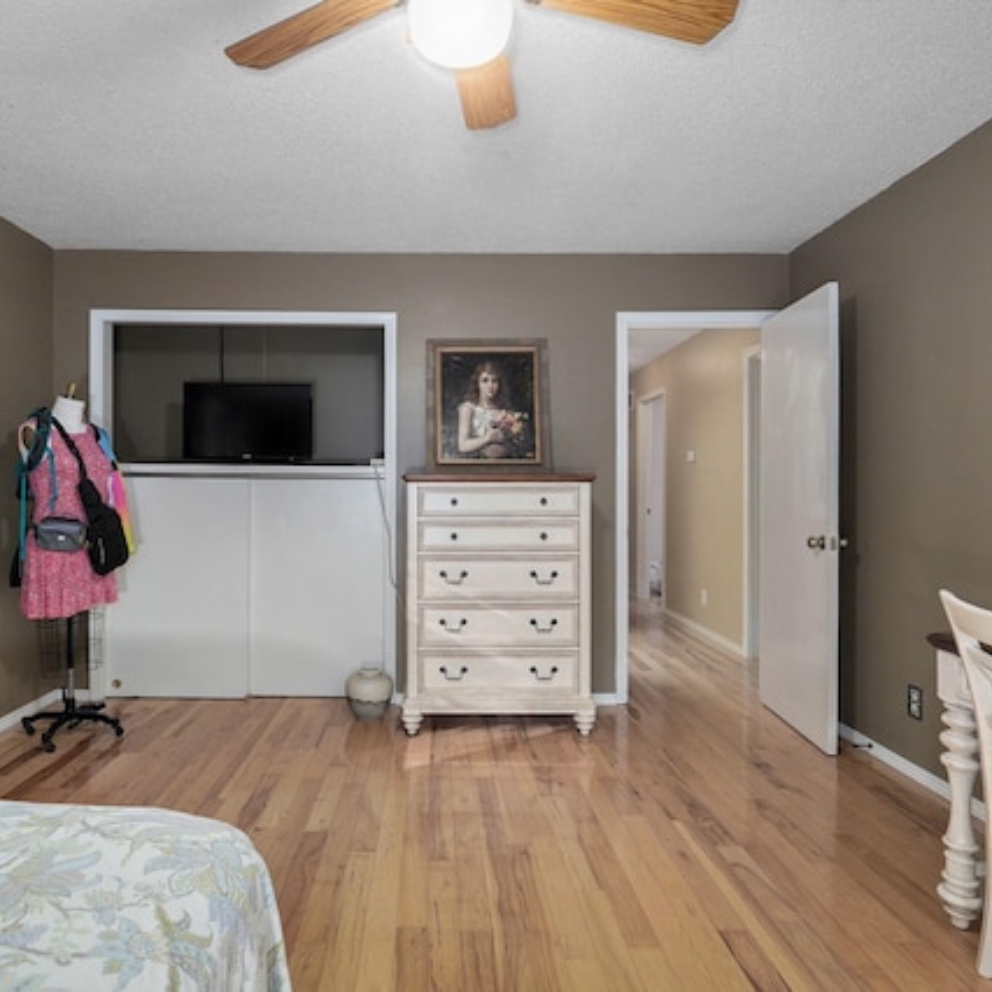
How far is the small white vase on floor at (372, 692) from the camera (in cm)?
328.1
